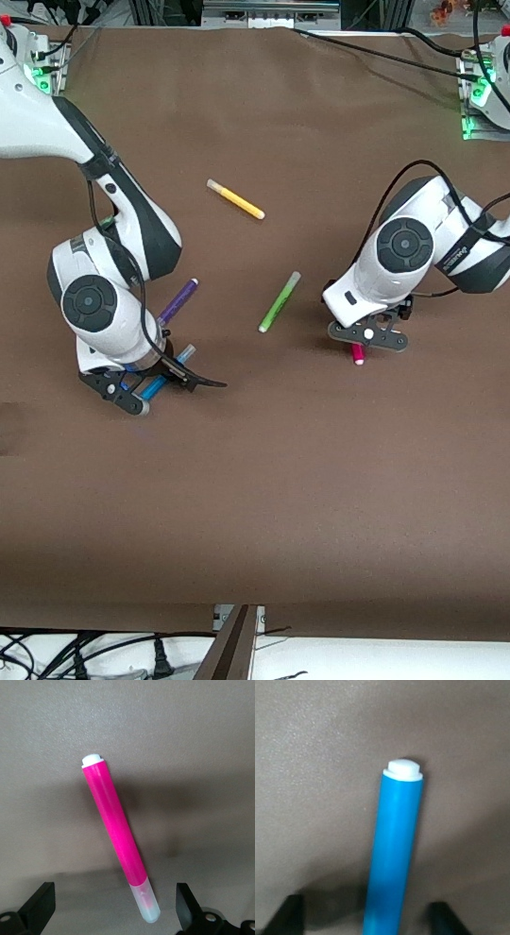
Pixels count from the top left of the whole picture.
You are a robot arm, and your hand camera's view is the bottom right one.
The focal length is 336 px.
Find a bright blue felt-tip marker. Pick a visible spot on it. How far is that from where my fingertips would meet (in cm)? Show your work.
Where the fingertips would meet: pixel (371, 912), depth ≈ 16.4 cm
Bright blue felt-tip marker: pixel (393, 872), depth ≈ 13.3 cm
Ahead = object depth - fingertip depth = 13.3 - 16.4 = -3.1 cm
Right of the fingertips ≈ 1.1 cm
Down from the fingertips ≈ -2.8 cm
Total distance = sqrt(ahead^2 + right^2 + down^2) = sqrt((-3.1)^2 + 1.1^2 + (-2.8)^2) = 4.3 cm
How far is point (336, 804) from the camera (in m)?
0.140
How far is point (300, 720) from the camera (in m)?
0.135
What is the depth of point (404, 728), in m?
0.130
